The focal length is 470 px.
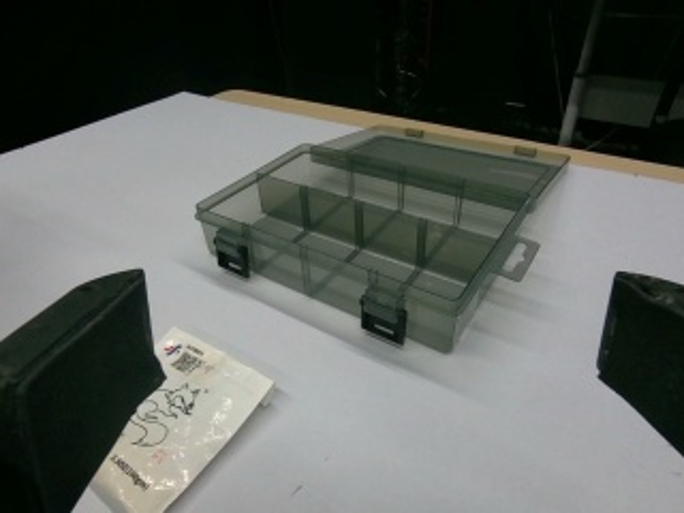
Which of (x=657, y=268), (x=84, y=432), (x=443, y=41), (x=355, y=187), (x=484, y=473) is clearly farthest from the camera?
(x=443, y=41)

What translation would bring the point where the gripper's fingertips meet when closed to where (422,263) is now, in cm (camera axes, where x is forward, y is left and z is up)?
(20.3, -4.8, 0.3)

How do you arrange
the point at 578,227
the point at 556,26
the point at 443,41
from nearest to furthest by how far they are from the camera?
1. the point at 578,227
2. the point at 556,26
3. the point at 443,41

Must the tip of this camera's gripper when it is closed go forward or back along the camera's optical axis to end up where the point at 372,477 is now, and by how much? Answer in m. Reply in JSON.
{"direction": "forward", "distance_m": 0.091}

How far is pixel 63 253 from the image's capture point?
35.4cm

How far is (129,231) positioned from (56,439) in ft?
1.14

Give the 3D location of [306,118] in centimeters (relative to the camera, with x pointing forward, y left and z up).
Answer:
(57.7, 4.4, 17.2)

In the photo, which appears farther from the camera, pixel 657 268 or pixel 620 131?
pixel 620 131

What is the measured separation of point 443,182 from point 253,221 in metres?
0.15

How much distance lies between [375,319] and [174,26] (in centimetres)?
101.4

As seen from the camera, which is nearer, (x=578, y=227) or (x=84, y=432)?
(x=84, y=432)

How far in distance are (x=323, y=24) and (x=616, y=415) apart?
1.67m

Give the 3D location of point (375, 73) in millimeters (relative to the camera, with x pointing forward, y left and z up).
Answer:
(1839, -130, 724)

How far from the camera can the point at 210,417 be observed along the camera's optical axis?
22.2cm

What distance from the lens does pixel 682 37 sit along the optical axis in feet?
4.63

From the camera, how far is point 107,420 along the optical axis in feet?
0.24

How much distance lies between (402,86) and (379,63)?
0.15m

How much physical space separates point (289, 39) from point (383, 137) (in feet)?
4.12

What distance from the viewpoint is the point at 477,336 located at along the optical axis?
0.886 ft

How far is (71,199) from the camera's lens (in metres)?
0.42

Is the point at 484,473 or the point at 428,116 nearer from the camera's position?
the point at 484,473

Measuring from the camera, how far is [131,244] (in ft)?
1.18

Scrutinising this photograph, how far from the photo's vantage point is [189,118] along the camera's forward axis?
0.59 metres

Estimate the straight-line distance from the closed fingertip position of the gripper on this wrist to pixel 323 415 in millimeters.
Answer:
138

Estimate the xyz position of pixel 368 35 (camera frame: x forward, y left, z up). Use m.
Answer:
(1.750, -0.100, 0.835)

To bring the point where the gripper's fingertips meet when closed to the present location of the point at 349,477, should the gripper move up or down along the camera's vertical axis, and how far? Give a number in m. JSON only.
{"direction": "down", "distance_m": 0.089}

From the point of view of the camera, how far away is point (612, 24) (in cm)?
149.1
